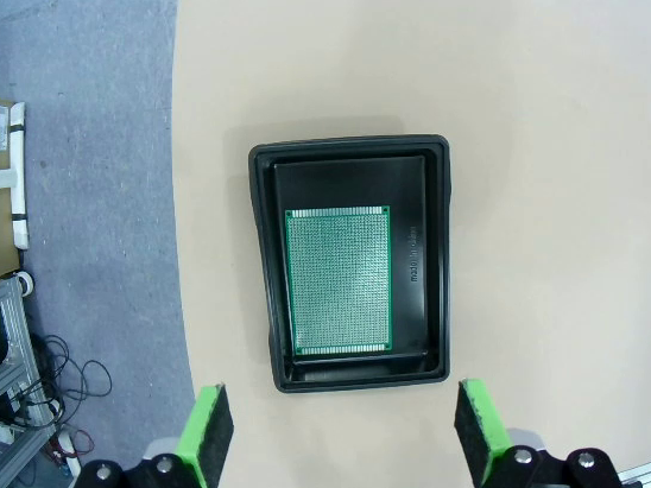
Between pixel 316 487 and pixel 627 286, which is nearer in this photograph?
pixel 627 286

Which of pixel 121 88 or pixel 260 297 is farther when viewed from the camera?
pixel 121 88

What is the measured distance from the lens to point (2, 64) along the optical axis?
1.097m

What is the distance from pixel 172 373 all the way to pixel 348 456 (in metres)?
1.090

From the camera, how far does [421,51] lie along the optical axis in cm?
30.0

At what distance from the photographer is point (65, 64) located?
43.45 inches

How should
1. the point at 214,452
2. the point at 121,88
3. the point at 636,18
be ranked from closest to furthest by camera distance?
the point at 214,452 < the point at 636,18 < the point at 121,88

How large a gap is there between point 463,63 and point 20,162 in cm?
140.2

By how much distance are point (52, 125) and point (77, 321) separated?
0.653 meters

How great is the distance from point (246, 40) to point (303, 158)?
0.344 feet

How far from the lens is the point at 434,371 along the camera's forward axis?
0.317m

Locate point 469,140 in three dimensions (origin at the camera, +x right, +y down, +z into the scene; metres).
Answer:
(0.111, -0.081, 0.313)

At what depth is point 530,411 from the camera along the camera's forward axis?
1.177ft

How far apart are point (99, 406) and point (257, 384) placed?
1.342 meters

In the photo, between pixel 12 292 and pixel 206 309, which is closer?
pixel 206 309

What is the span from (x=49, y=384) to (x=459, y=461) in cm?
148.7

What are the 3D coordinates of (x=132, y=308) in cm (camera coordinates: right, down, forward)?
(-61.5, 19.9, 125.6)

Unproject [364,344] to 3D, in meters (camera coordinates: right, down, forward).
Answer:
(0.031, 0.082, 0.341)

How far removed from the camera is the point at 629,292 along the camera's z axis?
336mm

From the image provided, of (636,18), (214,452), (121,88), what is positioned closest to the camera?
(214,452)

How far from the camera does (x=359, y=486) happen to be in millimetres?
374

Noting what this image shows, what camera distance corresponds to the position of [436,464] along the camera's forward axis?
36.9 cm

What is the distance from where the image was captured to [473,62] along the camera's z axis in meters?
0.300
